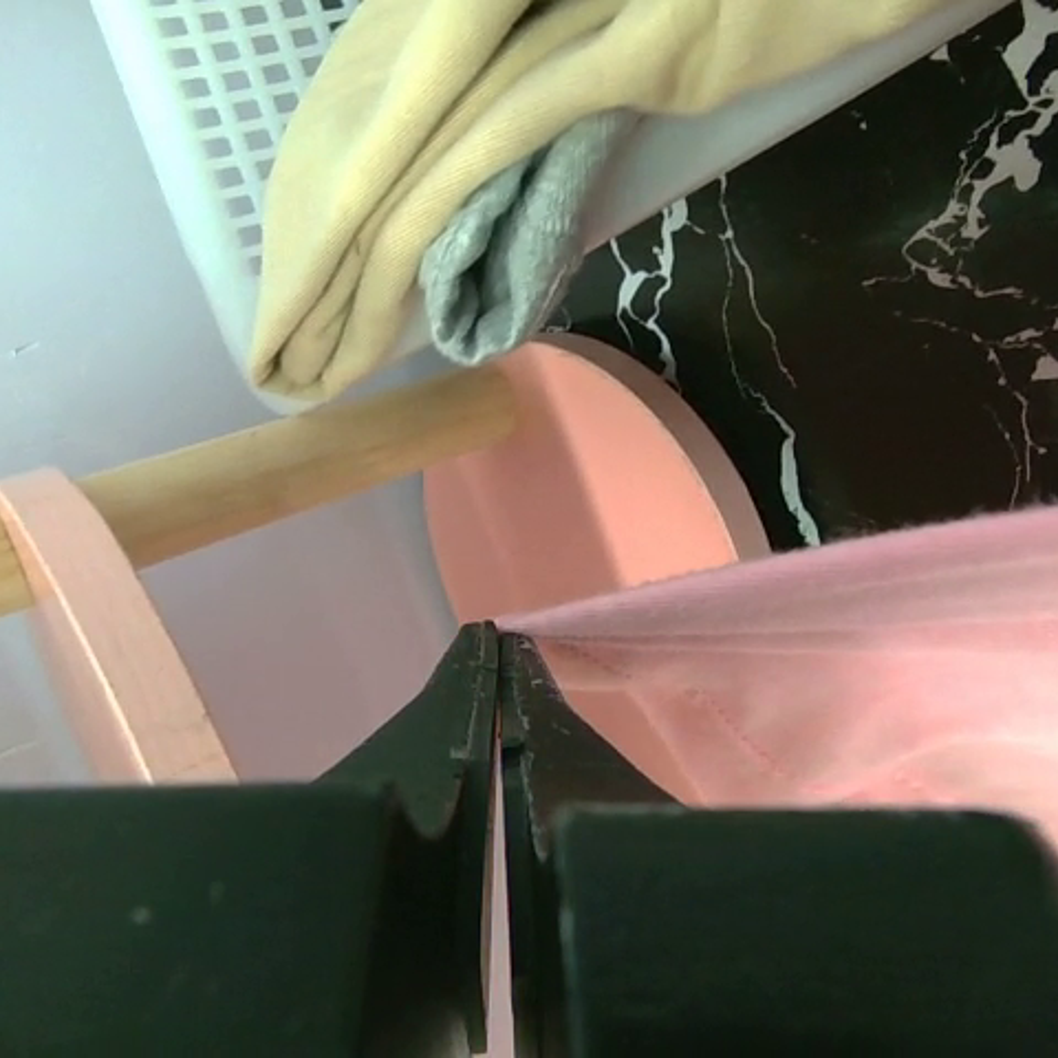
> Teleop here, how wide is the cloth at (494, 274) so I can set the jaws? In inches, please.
0.8 inches
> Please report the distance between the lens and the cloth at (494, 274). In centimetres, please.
14.2 centimetres
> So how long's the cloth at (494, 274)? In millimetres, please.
42 millimetres
